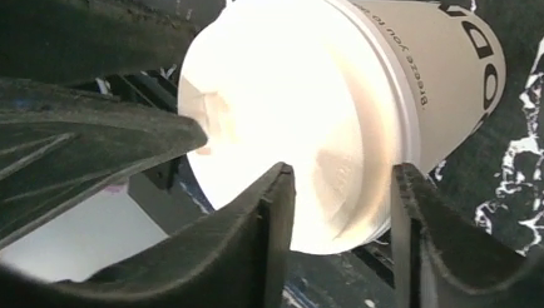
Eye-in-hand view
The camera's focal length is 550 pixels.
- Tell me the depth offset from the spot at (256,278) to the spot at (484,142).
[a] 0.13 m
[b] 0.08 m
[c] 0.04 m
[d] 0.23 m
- a
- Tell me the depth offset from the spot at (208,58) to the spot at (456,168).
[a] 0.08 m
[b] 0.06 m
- a
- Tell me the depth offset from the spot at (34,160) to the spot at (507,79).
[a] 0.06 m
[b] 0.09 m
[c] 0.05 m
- a
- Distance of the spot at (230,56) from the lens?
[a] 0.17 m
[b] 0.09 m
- a
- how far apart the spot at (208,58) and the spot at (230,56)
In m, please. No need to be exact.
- 0.01 m
